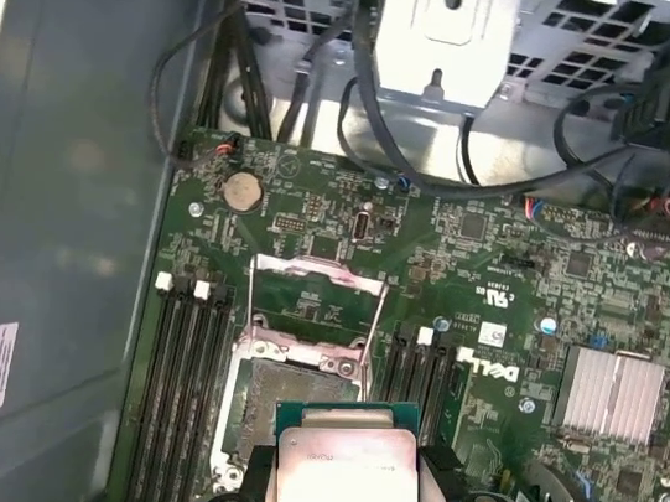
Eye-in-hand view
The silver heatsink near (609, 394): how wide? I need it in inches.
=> about 1.9 inches
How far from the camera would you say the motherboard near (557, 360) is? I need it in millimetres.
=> about 259 millimetres
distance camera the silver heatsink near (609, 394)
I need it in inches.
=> about 9.7 inches
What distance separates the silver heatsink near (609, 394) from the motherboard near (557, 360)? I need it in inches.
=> about 1.1 inches
